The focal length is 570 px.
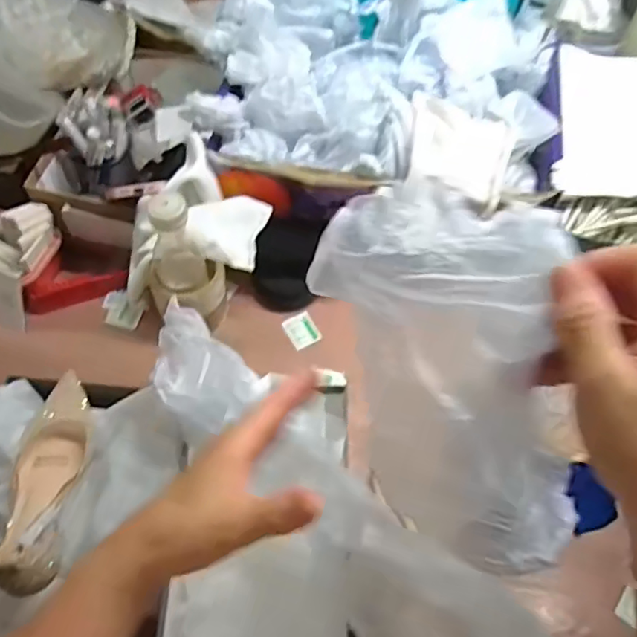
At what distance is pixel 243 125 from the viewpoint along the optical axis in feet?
2.252

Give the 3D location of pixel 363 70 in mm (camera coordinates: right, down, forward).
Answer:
(50, -300, 741)

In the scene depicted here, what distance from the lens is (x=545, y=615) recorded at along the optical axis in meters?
0.536

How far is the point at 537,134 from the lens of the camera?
66.8cm

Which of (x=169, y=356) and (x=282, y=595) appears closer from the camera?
(x=282, y=595)

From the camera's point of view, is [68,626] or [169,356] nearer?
[68,626]

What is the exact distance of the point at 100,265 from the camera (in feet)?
2.418

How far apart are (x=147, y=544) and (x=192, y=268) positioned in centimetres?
43.2

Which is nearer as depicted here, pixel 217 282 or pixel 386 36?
pixel 217 282

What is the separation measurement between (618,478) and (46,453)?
20.42 inches

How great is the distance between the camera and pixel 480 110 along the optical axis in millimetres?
708

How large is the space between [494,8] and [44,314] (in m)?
0.677

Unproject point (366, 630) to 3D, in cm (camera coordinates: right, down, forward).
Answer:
(3.4, 23.4, 41.8)

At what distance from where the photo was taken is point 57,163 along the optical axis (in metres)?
0.742

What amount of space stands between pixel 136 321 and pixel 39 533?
0.996ft

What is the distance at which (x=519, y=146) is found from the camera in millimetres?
662

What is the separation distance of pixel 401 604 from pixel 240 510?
21.3cm

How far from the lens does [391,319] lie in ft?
1.171

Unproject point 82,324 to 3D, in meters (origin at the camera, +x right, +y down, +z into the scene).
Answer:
(-0.302, 0.008, 0.703)

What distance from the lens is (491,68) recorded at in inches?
29.04

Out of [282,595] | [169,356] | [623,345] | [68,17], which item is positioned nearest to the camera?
[623,345]

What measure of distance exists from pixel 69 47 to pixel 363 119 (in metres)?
0.410

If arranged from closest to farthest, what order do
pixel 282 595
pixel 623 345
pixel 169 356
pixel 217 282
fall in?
pixel 623 345, pixel 282 595, pixel 169 356, pixel 217 282
